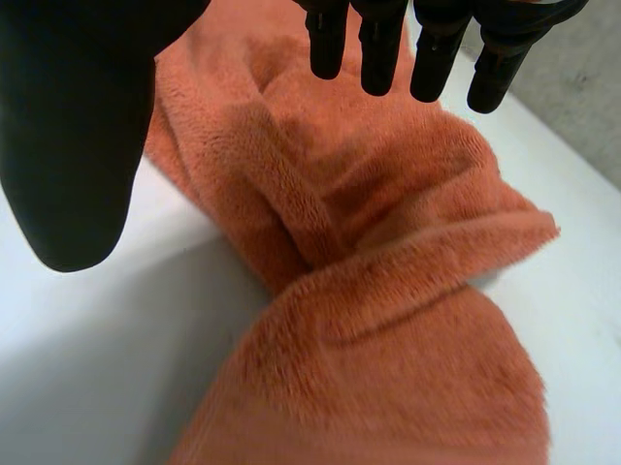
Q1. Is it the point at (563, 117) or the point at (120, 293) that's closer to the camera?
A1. The point at (120, 293)

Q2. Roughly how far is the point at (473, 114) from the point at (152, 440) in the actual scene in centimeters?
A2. 46.5 cm

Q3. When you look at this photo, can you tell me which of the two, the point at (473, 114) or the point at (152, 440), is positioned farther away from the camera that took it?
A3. The point at (473, 114)

